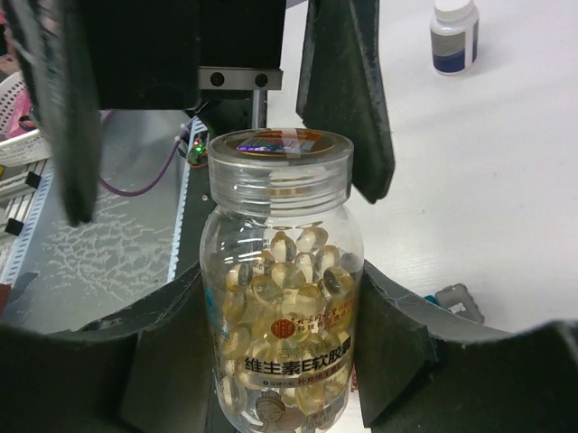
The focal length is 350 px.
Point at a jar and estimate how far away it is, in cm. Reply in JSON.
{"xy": [282, 245], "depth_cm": 9.0}
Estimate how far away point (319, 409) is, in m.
0.10
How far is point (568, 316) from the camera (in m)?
0.29
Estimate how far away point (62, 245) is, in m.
0.59
